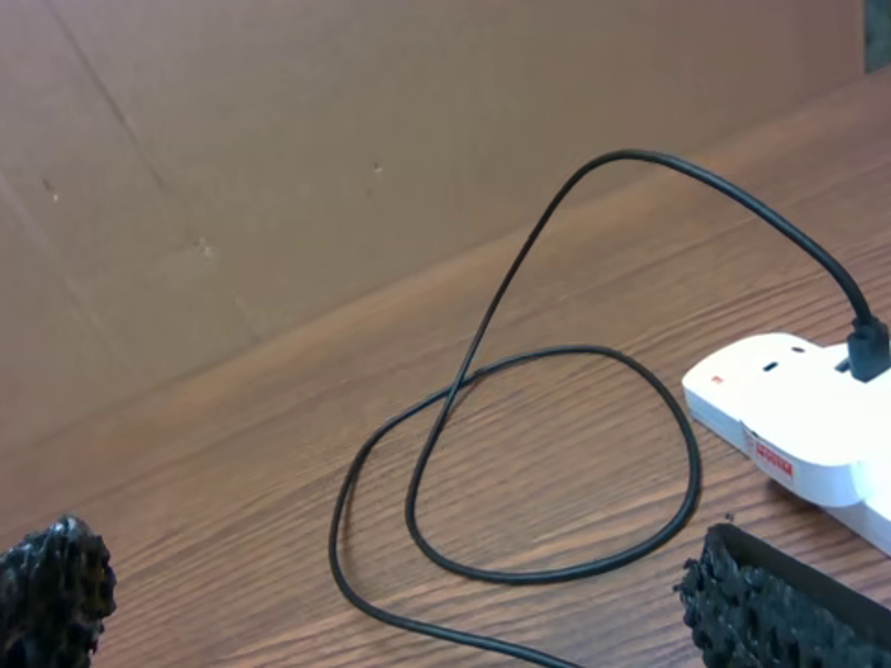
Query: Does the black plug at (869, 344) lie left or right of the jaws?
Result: right
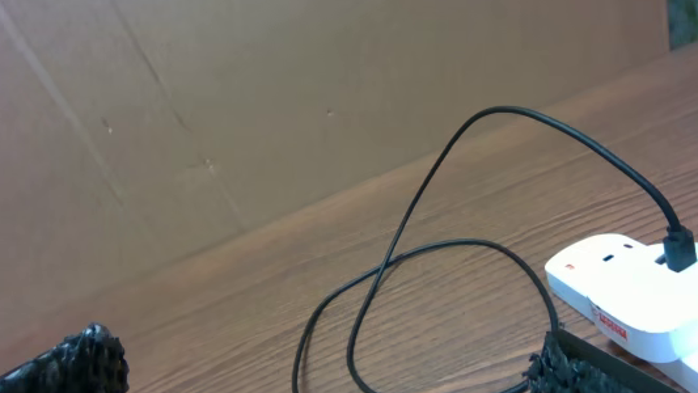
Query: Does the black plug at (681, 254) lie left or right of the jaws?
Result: right
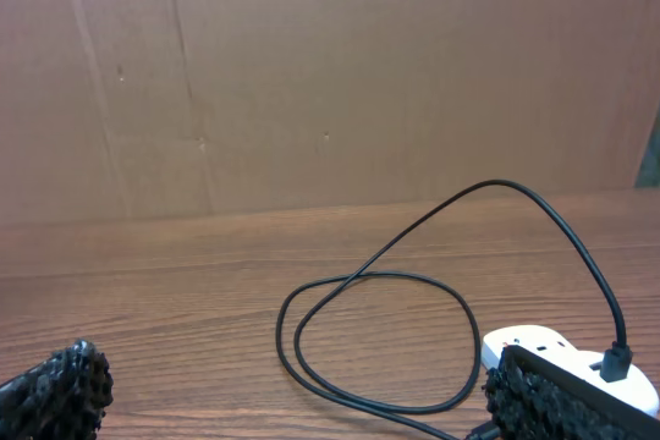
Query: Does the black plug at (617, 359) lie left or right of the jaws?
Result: right
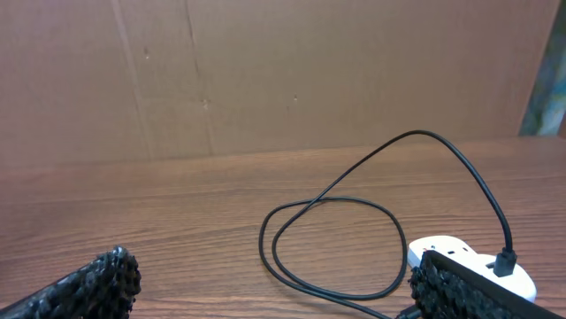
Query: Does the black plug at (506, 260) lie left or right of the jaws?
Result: right
